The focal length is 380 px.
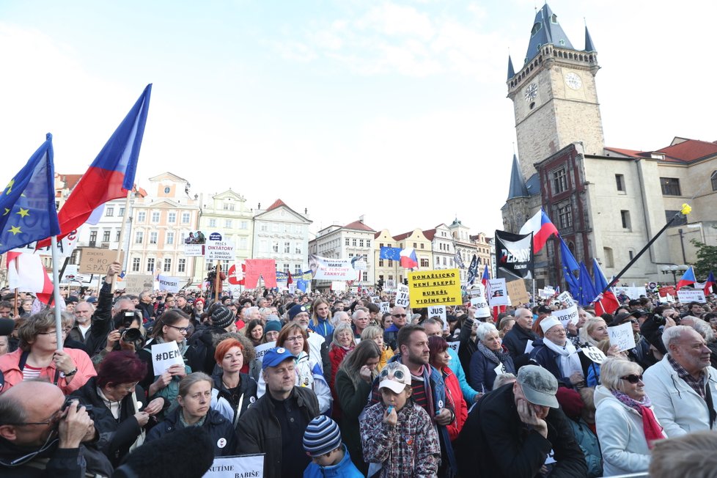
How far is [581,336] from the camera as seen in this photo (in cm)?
586

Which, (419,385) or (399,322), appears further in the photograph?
(399,322)

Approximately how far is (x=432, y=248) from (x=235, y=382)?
75619 millimetres

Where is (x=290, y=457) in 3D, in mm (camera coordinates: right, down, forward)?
(-568, 1833, 3199)

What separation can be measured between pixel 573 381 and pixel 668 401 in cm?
91

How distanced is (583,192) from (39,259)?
41.6 meters

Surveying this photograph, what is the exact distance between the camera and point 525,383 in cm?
277

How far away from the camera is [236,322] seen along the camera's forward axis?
9484mm

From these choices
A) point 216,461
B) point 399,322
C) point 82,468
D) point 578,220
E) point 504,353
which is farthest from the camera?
point 578,220

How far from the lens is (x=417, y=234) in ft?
254

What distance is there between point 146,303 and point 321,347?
23.7ft

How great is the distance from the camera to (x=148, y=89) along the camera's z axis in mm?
5402

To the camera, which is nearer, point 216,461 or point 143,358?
point 216,461

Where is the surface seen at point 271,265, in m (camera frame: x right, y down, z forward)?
(-5.01, 1.54, 22.03)

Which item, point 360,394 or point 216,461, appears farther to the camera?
point 360,394

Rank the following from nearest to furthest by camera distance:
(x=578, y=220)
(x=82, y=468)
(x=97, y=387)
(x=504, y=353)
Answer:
(x=82, y=468) → (x=97, y=387) → (x=504, y=353) → (x=578, y=220)

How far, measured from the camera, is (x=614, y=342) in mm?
5012

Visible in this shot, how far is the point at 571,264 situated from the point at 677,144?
148ft

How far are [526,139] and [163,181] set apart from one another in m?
50.9

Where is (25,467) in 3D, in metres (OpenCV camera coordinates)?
(-1.63, 1.12, 1.87)

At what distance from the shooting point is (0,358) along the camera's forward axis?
3.46 meters

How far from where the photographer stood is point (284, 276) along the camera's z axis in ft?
135

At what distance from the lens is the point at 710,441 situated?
1.16 metres
